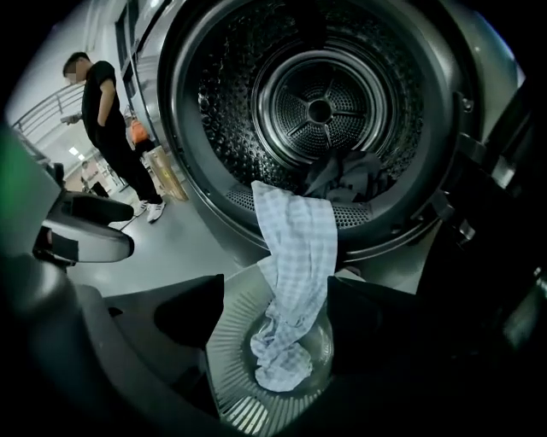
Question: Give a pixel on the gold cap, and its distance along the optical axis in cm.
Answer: No gold cap in view, so I can't say.

Question: Where in the image do you see a pale checked cloth, and how far from the camera (in cm)?
Answer: (295, 256), 20.9 cm

Question: Locate the grey slatted basket and estimate the distance from the camera (cm).
Answer: (231, 333), 23.9 cm

Question: depth of the surface at (235, 228)
Answer: 31.7 cm or so.

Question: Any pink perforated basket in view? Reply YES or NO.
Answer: NO

